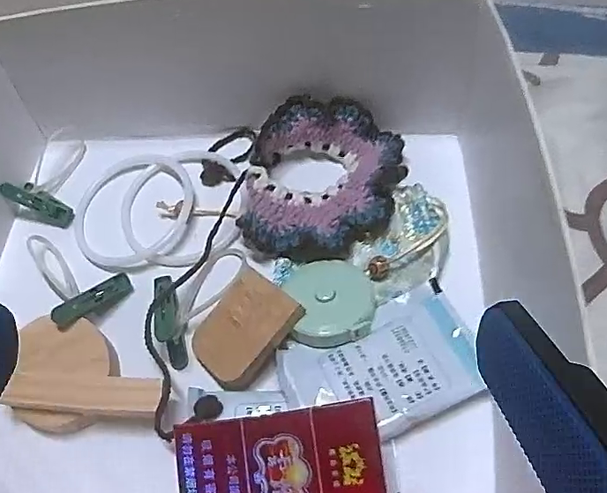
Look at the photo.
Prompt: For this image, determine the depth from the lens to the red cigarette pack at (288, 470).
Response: The red cigarette pack at (288, 470) sits about 217 mm away.

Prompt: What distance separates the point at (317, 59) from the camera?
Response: Roughly 302 mm from the viewpoint.

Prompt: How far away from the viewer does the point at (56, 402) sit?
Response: Looks like 246 mm.

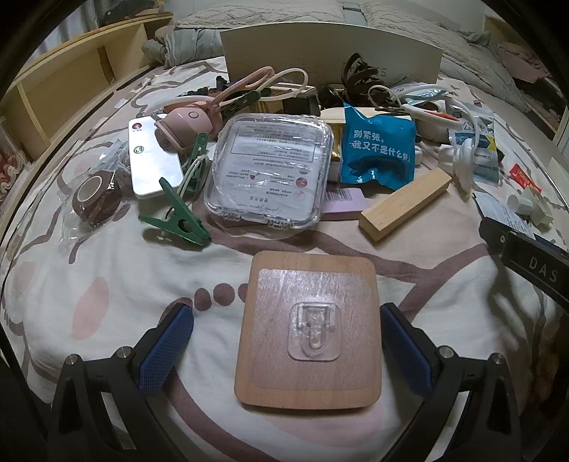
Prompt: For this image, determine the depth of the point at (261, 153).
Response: The point at (261, 153) sits about 128 mm away.

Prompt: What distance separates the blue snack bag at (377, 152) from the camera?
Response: Roughly 133 mm from the viewpoint.

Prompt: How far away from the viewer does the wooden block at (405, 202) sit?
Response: Looks like 124 mm.

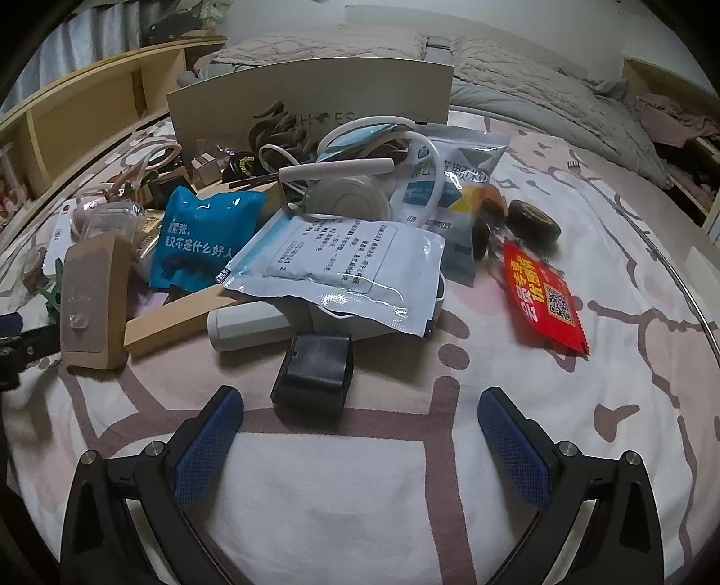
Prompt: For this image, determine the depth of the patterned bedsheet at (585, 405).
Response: The patterned bedsheet at (585, 405) sits about 97 mm away.

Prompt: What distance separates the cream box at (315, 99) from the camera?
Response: Roughly 205 mm from the viewpoint.

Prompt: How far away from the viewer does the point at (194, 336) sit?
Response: Looks like 119 mm.

